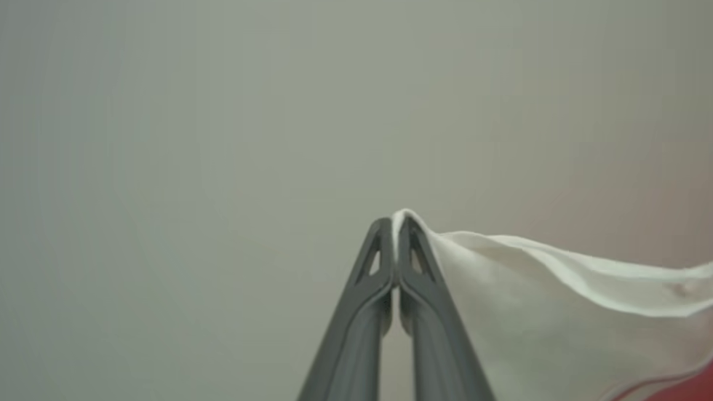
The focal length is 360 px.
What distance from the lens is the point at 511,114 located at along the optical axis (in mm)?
349

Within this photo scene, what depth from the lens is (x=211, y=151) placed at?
0.334m

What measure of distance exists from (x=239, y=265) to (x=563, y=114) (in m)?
0.359

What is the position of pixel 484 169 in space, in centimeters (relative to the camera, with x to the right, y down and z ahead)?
(13.3, -3.2, 35.9)

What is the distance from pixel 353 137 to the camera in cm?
34.1

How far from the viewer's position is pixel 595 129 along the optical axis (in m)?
0.352

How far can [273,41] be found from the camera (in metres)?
0.333

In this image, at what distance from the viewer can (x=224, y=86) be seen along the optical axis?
0.332 m

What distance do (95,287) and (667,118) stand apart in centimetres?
59.8

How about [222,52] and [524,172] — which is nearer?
[222,52]

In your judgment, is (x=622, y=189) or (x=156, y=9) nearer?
(x=156, y=9)

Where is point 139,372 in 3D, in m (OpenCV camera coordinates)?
(-0.217, 0.172, 0.359)

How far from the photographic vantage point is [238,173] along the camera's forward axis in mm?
337

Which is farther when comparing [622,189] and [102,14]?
[622,189]

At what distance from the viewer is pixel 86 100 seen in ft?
1.055

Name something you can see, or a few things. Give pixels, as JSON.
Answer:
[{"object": "white sleeve", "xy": [571, 334]}]

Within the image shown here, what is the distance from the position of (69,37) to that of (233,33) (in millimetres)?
142

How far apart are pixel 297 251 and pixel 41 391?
0.942ft
